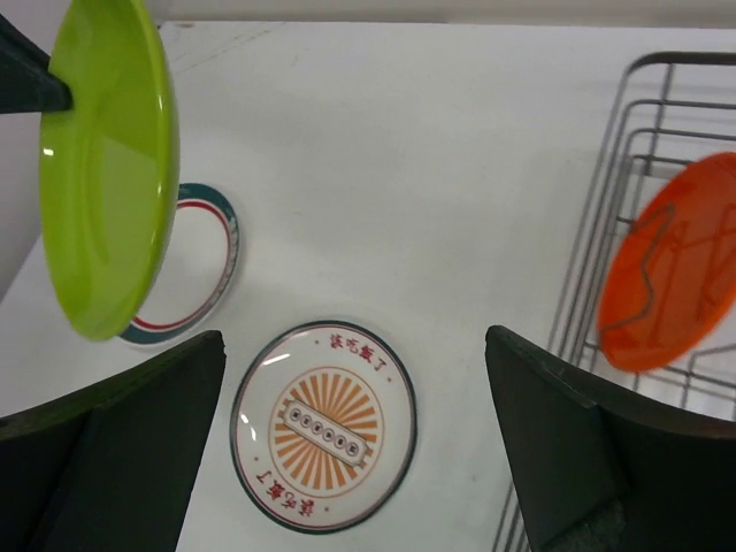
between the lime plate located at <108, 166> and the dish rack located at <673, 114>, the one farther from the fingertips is the dish rack.
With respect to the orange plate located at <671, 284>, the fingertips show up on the left side of the frame.
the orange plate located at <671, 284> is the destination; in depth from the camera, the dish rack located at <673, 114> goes closer
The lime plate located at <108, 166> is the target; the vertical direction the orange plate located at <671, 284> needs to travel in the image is up.
